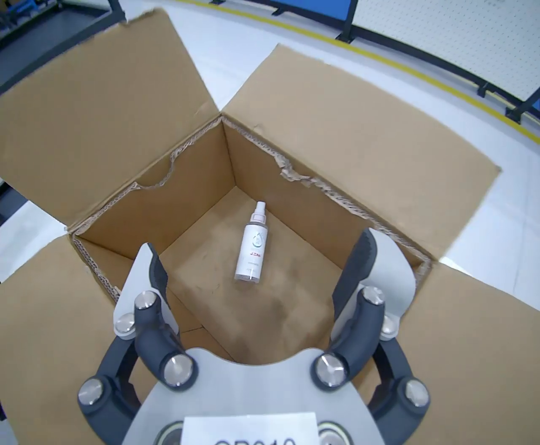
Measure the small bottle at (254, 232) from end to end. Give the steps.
Actual size ≈ 12.9 cm
Opposite edges: (246, 281), (260, 201)
Apparent size = √((260 − 246)² + (281 − 201)²) = 81 px
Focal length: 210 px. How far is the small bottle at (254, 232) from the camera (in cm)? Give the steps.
Depth = focal length × actual size / apparent size = 210 × 12.9 / 81 = 33.4 cm
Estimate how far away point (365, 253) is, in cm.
9.0
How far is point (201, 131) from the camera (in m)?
0.25
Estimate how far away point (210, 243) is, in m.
0.35
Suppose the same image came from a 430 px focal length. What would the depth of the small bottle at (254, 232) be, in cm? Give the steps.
Depth = focal length × actual size / apparent size = 430 × 12.9 / 81 = 68.5 cm
